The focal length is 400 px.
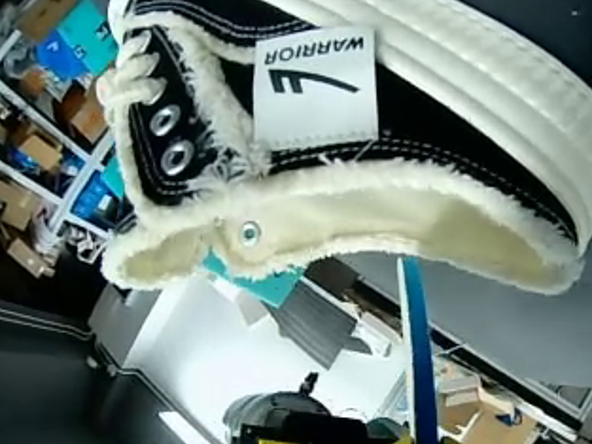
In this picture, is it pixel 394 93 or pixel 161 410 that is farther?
pixel 161 410

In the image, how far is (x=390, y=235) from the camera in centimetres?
15.9

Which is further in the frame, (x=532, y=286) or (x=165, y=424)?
(x=165, y=424)

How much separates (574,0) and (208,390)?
3825mm

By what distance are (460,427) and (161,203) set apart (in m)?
1.782

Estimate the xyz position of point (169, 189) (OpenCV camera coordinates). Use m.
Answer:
(-0.037, -0.010, 0.110)

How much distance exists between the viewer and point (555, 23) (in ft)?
0.271

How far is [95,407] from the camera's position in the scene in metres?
3.385

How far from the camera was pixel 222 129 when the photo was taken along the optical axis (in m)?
0.111

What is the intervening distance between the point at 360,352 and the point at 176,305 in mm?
1871

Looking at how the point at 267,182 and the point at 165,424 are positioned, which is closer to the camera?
the point at 267,182

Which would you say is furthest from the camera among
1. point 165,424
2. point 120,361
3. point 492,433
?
point 120,361

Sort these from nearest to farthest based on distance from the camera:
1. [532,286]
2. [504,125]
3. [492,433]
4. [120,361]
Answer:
[504,125] → [532,286] → [492,433] → [120,361]

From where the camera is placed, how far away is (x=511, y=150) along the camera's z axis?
0.300 feet

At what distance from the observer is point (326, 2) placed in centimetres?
10.7

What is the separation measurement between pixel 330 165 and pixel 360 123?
0.014 meters

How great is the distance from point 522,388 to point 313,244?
1.280 meters

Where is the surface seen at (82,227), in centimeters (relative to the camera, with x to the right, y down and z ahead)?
(-171.1, -2.8, 282.1)

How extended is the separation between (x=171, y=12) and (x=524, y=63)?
0.123m

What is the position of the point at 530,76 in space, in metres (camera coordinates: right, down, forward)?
(0.060, -0.043, 0.090)

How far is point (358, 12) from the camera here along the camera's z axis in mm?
104

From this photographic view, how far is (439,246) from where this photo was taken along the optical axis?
14.9 centimetres

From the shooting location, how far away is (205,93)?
0.382ft
